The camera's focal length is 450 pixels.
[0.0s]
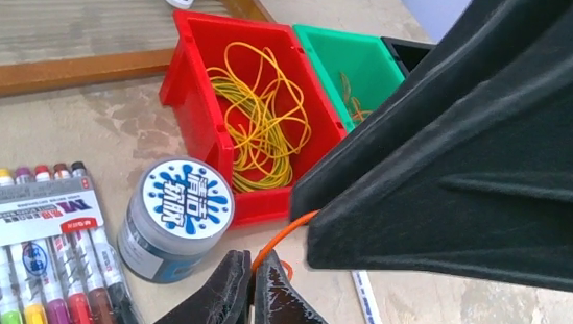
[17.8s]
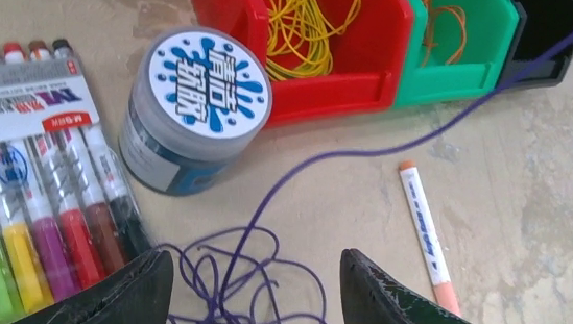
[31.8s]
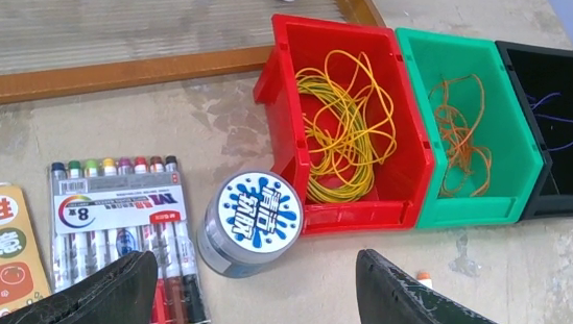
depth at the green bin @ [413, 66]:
40.8 cm
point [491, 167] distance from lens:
45.0 cm
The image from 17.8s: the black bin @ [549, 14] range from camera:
44.6 cm
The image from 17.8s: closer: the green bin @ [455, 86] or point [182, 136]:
Point [182, 136]
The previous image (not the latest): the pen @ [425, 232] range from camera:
31.9 cm
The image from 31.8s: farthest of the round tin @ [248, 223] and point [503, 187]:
Point [503, 187]
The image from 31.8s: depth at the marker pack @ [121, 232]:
32.4 cm
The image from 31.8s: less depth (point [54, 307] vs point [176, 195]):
Point [54, 307]
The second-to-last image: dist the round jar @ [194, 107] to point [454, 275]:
23.2 cm
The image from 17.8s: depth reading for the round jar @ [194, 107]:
20.1 cm
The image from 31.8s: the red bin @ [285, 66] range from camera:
35.9 cm
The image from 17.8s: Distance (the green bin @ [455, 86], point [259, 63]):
19.5 cm
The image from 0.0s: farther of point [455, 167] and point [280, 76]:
Point [280, 76]
